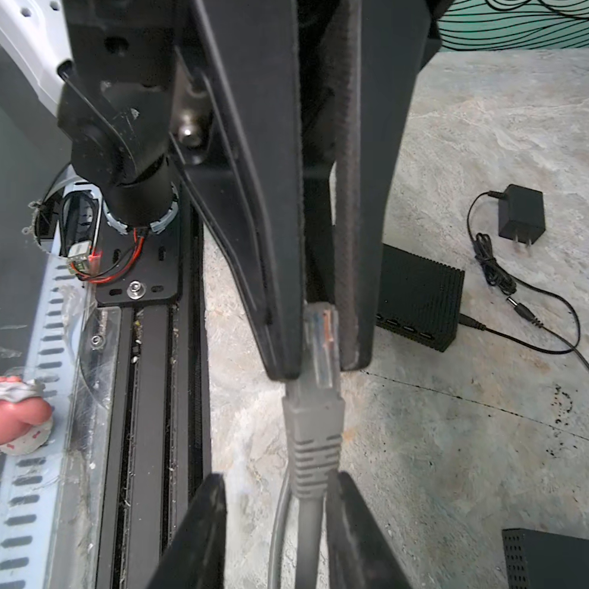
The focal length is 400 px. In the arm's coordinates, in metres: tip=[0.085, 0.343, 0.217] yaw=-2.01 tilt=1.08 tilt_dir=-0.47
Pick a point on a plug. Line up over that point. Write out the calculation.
Plug: pixel (321, 340)
Where the gripper would land: (252, 537)
Error right in the image ≈ 0.010 m
Error up in the image ≈ 0.026 m
Image right, in the arm's axes = (cos(yaw), sin(yaw)) = (cos(-2.01), sin(-2.01)) = (-0.425, -0.905)
Image up, in the arm's axes = (-sin(yaw), cos(yaw)) = (0.905, -0.425)
Move = error right × image right + error up × image up = 0.010 × (-0.425, -0.905) + 0.026 × (0.905, -0.425) = (0.019, -0.020) m
Goal = tip + move = (0.085, 0.343) + (0.019, -0.020) = (0.104, 0.323) m
Distance to move = √(0.019² + (-0.020)²) = 0.028 m
Lined up already (within 0.02 m)? 0.028 ≥ 0.02, so no
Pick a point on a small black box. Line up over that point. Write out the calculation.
Small black box: pixel (420, 296)
Where the gripper would land: (252, 537)
Error right in the image ≈ 0.136 m
Error up in the image ≈ 0.159 m
Image right, in the arm's axes = (cos(yaw), sin(yaw)) = (cos(-2.01), sin(-2.01)) = (-0.425, -0.905)
Image up, in the arm's axes = (-sin(yaw), cos(yaw)) = (0.905, -0.425)
Move = error right × image right + error up × image up = 0.136 × (-0.425, -0.905) + 0.159 × (0.905, -0.425) = (0.086, -0.191) m
Goal = tip + move = (0.085, 0.343) + (0.086, -0.191) = (0.171, 0.152) m
Distance to move = √(0.086² + (-0.191)²) = 0.209 m
Lined up already (within 0.02 m)? 0.209 ≥ 0.02, so no
